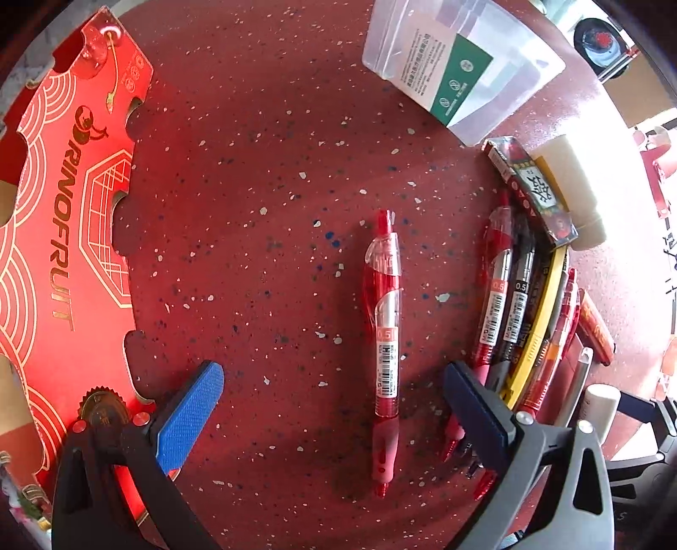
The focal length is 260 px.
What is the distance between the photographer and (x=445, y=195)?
3.94 inches

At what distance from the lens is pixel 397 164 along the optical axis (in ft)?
0.33

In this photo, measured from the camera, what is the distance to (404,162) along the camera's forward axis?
0.10 metres
